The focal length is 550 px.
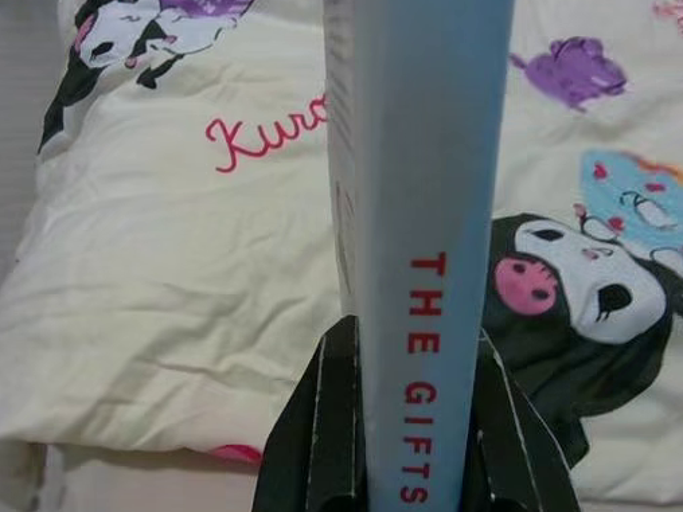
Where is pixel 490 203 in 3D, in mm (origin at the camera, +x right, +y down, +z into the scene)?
(16, -5, 58)

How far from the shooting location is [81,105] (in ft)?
1.519

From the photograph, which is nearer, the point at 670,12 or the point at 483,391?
the point at 483,391

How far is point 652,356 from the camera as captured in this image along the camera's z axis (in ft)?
1.047

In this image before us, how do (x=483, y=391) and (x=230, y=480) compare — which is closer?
(x=483, y=391)

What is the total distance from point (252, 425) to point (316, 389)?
22.0cm

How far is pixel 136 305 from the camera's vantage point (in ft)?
0.990

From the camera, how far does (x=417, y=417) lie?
2.52 inches

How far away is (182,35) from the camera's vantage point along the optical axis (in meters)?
0.460

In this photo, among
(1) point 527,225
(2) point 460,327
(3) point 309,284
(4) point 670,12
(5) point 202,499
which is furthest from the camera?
(4) point 670,12

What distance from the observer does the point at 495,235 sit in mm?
353

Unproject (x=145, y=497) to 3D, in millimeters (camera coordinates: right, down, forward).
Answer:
(-97, 120, 277)

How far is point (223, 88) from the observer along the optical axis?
1.390 ft

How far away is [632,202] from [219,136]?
29.4cm

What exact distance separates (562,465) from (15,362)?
1.008 feet

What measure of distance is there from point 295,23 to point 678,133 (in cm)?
34.0

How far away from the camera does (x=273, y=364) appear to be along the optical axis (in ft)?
0.974

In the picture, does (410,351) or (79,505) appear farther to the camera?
(79,505)

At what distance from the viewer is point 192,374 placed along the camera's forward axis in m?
0.290

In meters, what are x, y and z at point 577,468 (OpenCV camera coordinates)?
(0.127, 0.114, 0.293)

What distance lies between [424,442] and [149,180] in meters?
0.336

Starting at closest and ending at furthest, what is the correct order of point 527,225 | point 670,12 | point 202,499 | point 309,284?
point 202,499 → point 309,284 → point 527,225 → point 670,12

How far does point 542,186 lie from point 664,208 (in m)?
0.089
